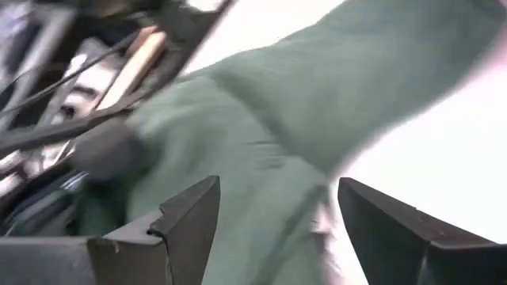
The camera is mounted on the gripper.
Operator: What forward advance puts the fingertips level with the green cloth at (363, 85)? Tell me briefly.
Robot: Something like 10.3 centimeters.
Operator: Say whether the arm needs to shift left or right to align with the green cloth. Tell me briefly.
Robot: Easy: right.
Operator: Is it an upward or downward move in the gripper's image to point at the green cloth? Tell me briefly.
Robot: Up.
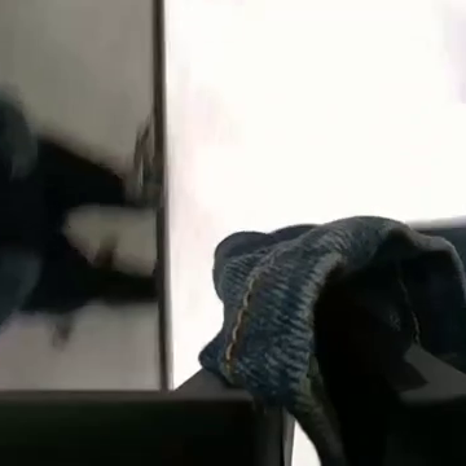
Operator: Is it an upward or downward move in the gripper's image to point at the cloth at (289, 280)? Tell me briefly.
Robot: Up.
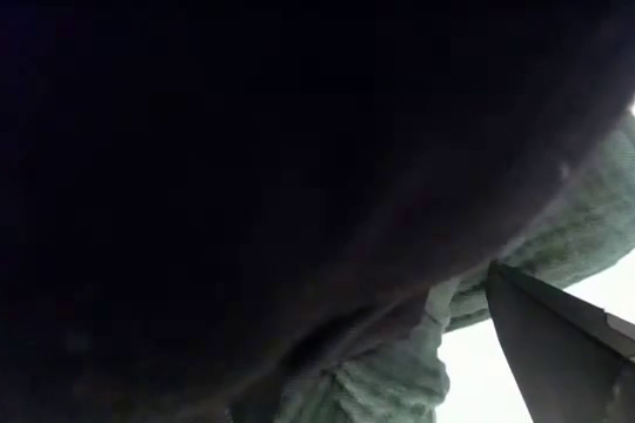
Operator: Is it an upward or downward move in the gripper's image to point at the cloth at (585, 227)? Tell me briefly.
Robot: Up.
